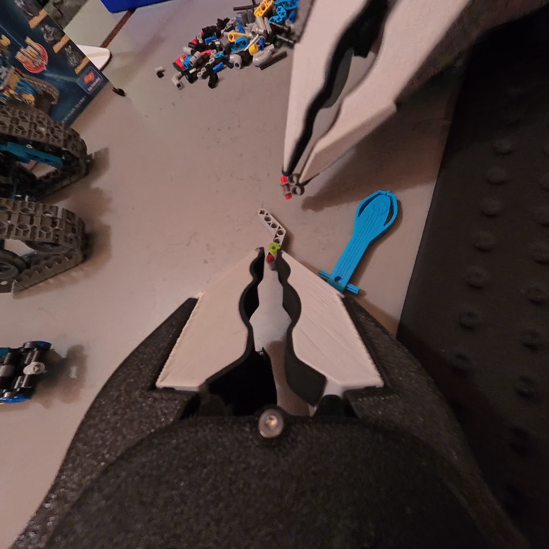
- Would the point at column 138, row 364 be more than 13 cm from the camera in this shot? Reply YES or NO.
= NO.
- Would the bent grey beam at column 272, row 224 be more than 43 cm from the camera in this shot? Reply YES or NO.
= NO.
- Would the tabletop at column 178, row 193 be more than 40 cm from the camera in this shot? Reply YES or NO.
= NO.
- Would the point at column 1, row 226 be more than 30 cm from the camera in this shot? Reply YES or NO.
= NO.
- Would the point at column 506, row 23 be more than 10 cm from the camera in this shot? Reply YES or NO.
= YES.
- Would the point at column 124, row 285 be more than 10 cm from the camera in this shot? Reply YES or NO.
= YES.
